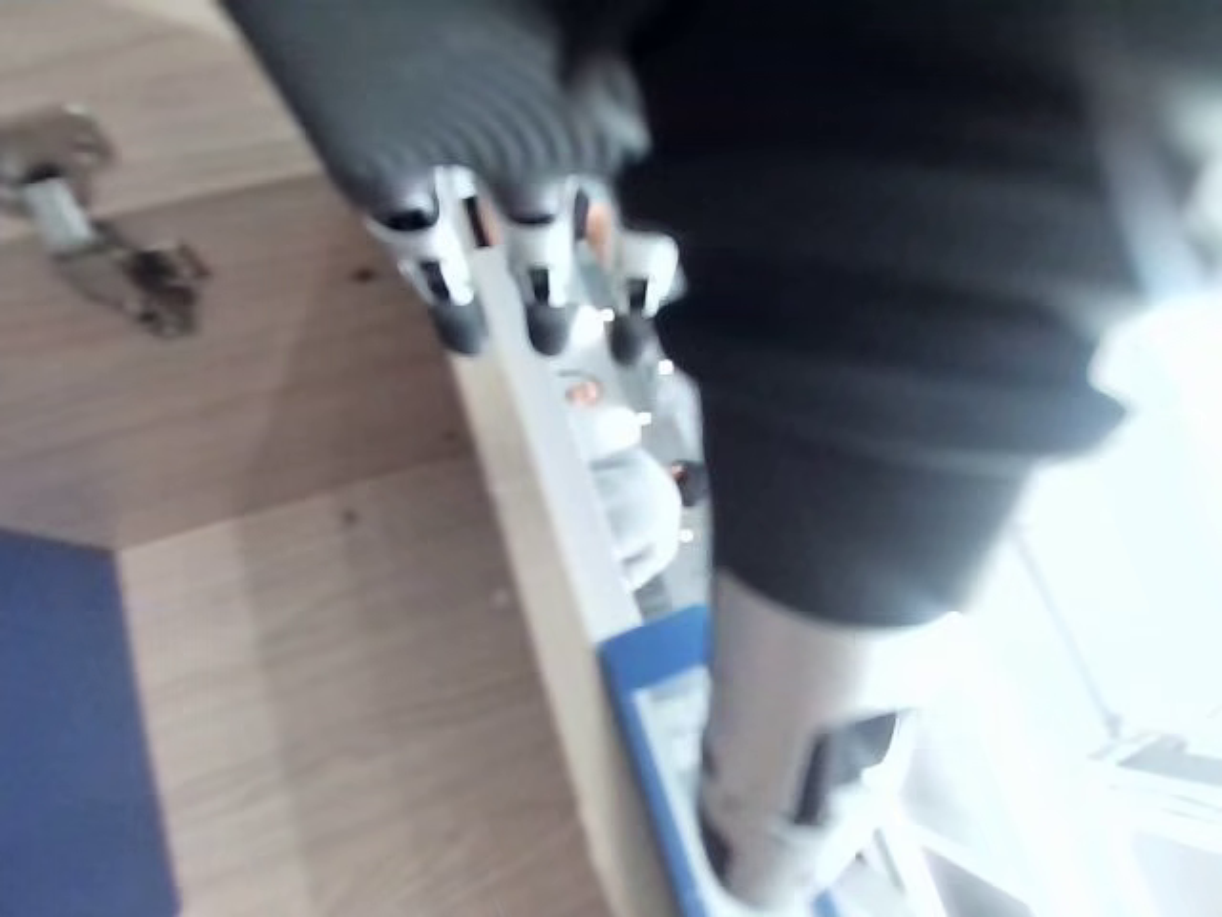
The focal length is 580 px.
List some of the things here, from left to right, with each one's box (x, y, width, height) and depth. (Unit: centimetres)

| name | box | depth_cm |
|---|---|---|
| metal cabinet hinge | [0, 107, 208, 231] | 15.1 |
| wooden cabinet | [0, 0, 615, 917] | 38.3 |

